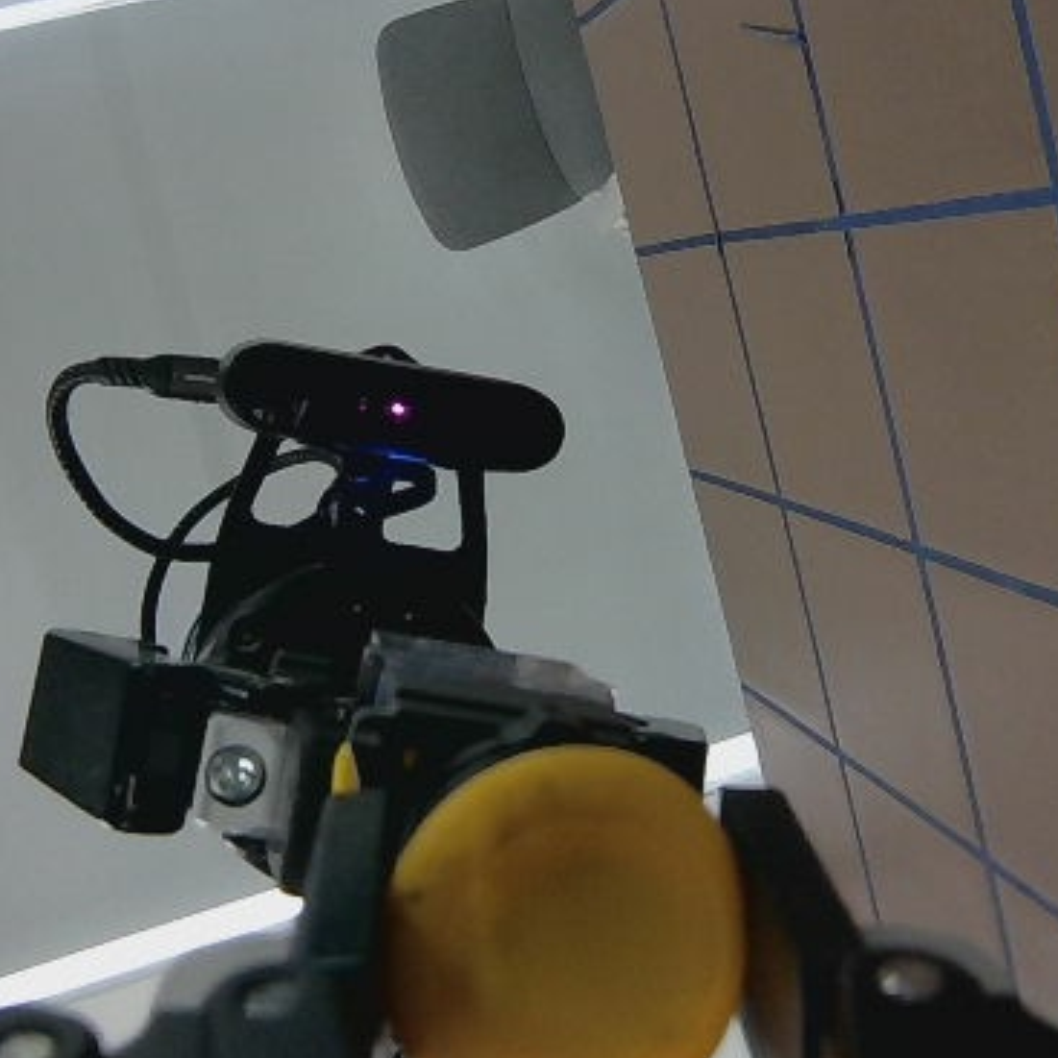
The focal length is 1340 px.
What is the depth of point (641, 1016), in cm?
13.4
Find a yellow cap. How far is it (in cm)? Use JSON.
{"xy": [560, 900], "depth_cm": 13.4}
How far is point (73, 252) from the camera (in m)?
2.36
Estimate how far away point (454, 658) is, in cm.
20.0
